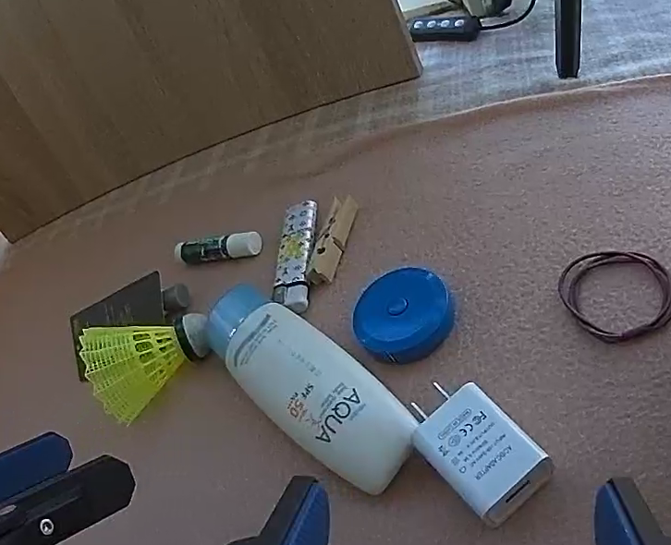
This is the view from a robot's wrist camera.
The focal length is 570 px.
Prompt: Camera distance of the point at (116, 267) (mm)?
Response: It's roughly 463 millimeters from the lens.

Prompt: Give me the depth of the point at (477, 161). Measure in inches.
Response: Depth: 13 inches.

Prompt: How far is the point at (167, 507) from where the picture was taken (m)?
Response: I'd say 0.28 meters.

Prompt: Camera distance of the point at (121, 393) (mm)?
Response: 311 millimeters or so.

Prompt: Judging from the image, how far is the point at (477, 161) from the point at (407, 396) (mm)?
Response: The distance is about 154 millimeters.

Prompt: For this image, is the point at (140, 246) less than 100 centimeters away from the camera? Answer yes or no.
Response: yes

